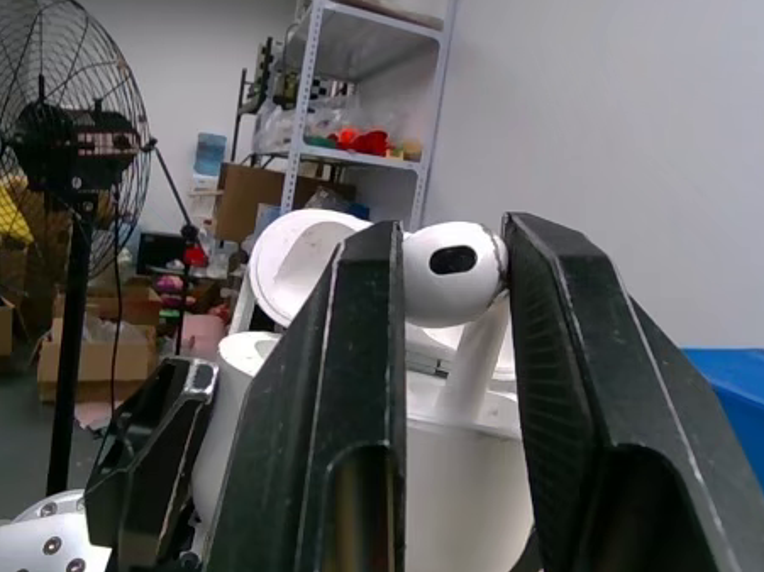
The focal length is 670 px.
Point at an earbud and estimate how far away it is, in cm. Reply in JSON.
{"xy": [456, 263], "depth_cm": 9.4}
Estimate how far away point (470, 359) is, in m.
0.102
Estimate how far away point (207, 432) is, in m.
0.152
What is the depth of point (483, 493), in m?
0.105
